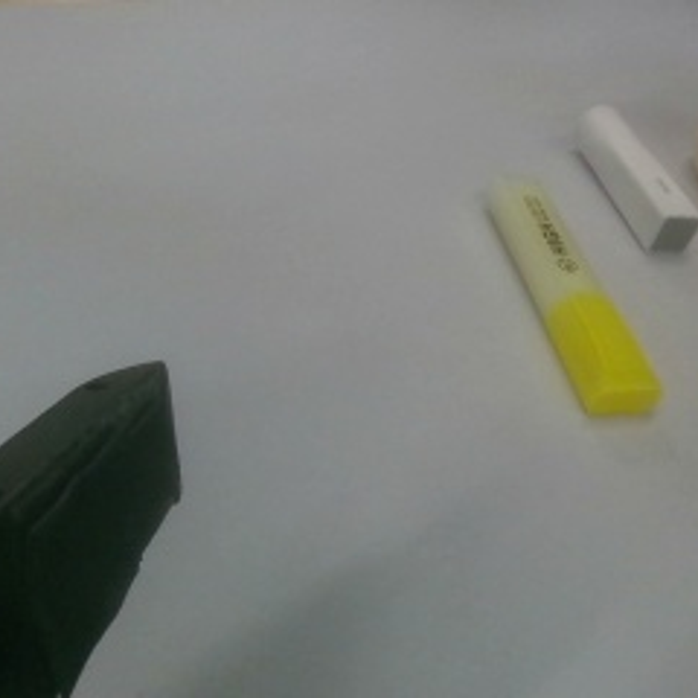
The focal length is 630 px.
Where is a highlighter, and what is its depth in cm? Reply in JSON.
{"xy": [574, 292], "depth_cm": 21.3}
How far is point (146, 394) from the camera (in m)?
0.080
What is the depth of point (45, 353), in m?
0.178
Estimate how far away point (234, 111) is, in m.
0.293
